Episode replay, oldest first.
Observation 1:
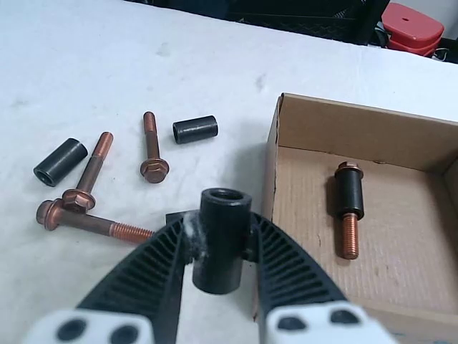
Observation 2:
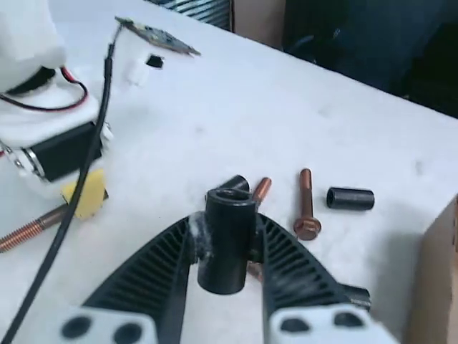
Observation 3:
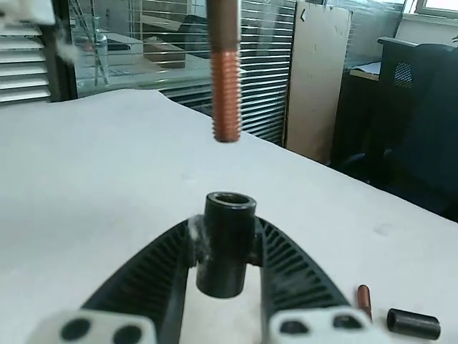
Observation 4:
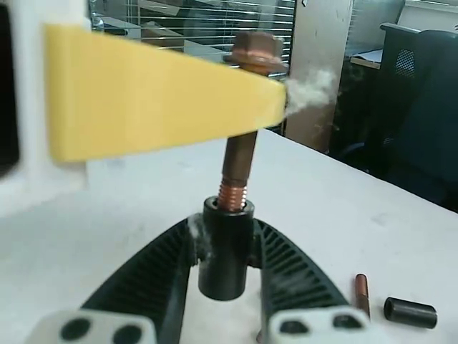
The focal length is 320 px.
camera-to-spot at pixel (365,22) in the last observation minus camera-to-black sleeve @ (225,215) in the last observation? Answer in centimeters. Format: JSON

{"answer_cm": 186.7}

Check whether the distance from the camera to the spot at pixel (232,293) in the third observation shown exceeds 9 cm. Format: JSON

{"answer": true}

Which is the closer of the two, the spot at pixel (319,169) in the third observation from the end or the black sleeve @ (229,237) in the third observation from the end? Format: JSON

{"answer": "black sleeve @ (229,237) in the third observation from the end"}

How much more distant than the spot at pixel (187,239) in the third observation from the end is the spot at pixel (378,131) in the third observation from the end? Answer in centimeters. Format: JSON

{"answer_cm": 26.0}

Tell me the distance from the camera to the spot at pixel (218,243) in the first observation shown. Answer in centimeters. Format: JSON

{"answer_cm": 11.6}

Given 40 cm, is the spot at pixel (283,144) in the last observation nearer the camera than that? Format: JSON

{"answer": false}

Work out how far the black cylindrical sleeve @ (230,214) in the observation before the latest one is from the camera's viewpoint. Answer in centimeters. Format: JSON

{"answer_cm": 11.4}

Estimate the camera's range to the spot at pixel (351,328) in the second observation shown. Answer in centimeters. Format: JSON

{"answer_cm": 7.5}

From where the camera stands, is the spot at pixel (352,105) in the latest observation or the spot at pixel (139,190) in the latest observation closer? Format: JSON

{"answer": "spot at pixel (139,190) in the latest observation"}

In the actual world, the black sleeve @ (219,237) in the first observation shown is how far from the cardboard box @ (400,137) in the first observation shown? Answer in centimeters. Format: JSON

{"answer_cm": 20.1}

